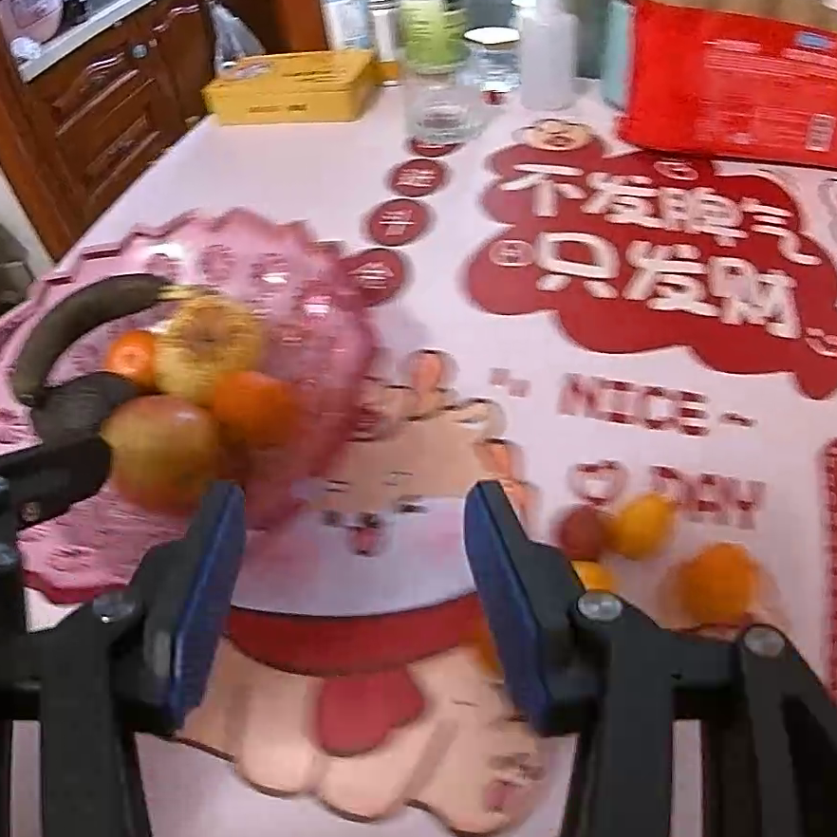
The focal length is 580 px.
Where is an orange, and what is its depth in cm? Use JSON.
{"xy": [254, 407], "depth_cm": 29.6}
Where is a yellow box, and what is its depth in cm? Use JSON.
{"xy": [328, 85], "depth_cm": 57.7}
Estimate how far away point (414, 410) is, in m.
0.34
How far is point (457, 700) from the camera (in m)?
0.23
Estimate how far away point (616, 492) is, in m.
0.29
